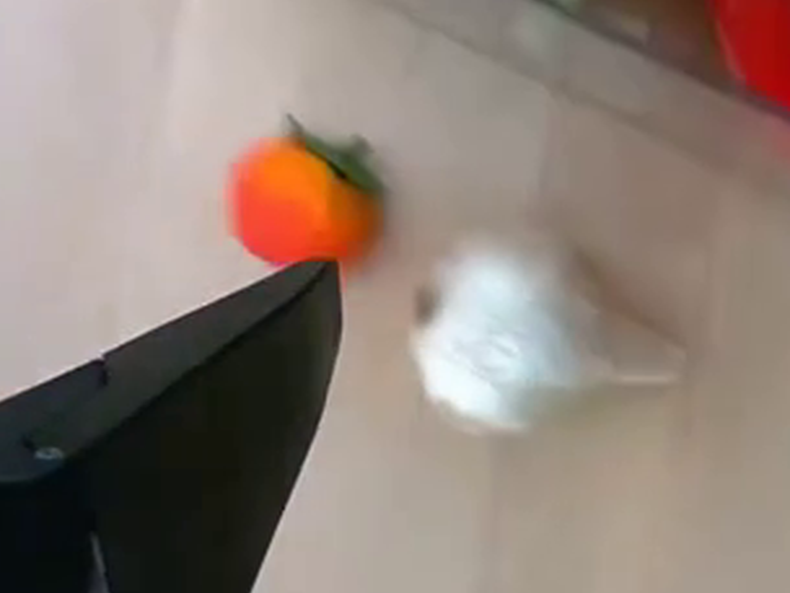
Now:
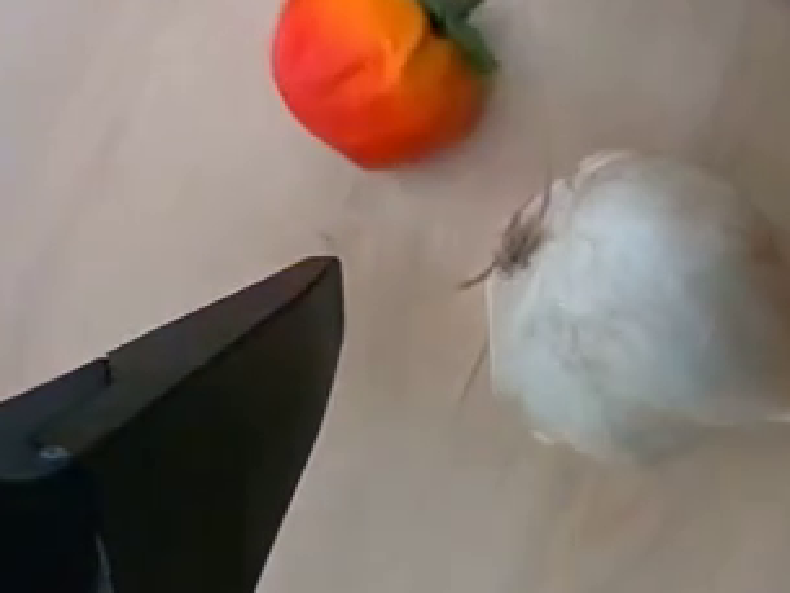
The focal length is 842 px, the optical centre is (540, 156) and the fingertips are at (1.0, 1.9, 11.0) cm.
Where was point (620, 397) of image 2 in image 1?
[511, 386]
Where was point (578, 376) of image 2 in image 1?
[482, 378]
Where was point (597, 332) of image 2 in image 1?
[487, 347]
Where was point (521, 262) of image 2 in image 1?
[428, 316]
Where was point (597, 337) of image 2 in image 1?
[487, 350]
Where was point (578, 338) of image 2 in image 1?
[476, 354]
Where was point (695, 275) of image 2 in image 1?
[544, 297]
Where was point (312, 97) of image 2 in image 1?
[263, 234]
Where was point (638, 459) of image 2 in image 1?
[530, 423]
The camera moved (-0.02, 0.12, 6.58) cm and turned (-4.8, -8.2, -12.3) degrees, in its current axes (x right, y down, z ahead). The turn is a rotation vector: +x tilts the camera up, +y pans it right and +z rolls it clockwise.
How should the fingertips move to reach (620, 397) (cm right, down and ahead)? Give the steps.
Same point in image 1: (511, 386)
Lens distortion: small
Without the rotation = (511, 386) rotated by (4.8, 8.2, 12.3) degrees = (590, 314)
Parallax in y = 314 - 397 = -83 px
Pixels from centre = 314 - 156 = 158 px
Depth = (focal length * move down - pixels from centre * move ahead) / parallax = (842 * 0.12 - 158 * 6.58) / (-83) = (101.04 - 1039.64) / (-83) = -938.6 / (-83) = 11.3 cm
Right of the camera = (x - centre x) * depth / focal length = (620 - 540) * 11.3 / 842 = 1.1 cm
Down from the camera = (y - centre y) * depth / focal length = (397 - 156) * 11.3 / 842 = 3.2 cm
From the fingertips = (right, down, depth) - fingertips = (1.1, 3.2, 11.3) - (1.0, 1.9, 11.0) = (0.1, 1.3, 0.3) cm
Between the fingers? maybe
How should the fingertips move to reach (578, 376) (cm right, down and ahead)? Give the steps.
Same point in image 1: (482, 378)
Lens distortion: small
Without the rotation = (482, 378) rotated by (4.8, 8.2, 12.3) degrees = (564, 300)
Parallax in y = 300 - 376 = -76 px
Pixels from centre = 300 - 156 = 144 px
Depth = (focal length * move down - pixels from centre * move ahead) / parallax = (842 * 0.12 - 144 * 6.58) / (-76) = (101.04 - 947.52) / (-76) = -846.48 / (-76) = 11.1 cm
Right of the camera = (x - centre x) * depth / focal length = (578 - 540) * 11.1 / 842 = 0.5 cm
Down from the camera = (y - centre y) * depth / focal length = (376 - 156) * 11.1 / 842 = 2.9 cm
From the fingertips = (right, down, depth) - fingertips = (0.5, 2.9, 11.1) - (1.0, 1.9, 11.0) = (-0.5, 1.0, 0.1) cm
Between the fingers? yes
